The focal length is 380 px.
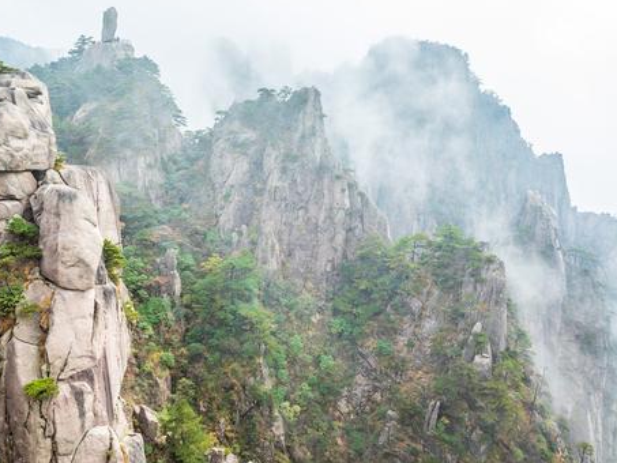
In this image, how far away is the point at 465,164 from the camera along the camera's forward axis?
69.4m

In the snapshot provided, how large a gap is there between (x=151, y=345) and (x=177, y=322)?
356 cm

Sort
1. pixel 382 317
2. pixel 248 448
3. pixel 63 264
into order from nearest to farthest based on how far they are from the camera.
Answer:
1. pixel 63 264
2. pixel 248 448
3. pixel 382 317

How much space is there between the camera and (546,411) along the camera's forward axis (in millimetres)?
32905

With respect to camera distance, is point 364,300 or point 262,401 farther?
point 364,300

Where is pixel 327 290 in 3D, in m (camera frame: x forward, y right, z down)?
(39.79, 1.88, 6.15)

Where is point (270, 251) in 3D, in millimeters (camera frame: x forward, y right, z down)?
(39187, -4017, 2034)

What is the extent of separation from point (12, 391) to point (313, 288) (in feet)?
99.6

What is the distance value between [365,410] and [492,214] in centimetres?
4829

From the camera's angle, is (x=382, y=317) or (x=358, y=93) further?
(x=358, y=93)

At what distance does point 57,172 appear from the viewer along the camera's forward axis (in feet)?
49.5

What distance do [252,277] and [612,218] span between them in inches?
3155

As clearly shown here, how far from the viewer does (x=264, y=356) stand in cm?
2768

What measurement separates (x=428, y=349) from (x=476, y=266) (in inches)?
339

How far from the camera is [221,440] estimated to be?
72.0 ft

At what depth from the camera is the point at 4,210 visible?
13373 mm

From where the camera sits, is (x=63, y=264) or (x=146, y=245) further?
(x=146, y=245)

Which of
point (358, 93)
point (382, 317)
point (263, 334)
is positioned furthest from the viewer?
point (358, 93)

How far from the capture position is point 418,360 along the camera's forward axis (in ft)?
108

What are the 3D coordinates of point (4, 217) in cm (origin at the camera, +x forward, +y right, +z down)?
(1331, -1103, -52)

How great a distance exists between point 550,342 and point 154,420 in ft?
145

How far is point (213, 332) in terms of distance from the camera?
26215 millimetres

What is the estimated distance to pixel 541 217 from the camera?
47279 mm
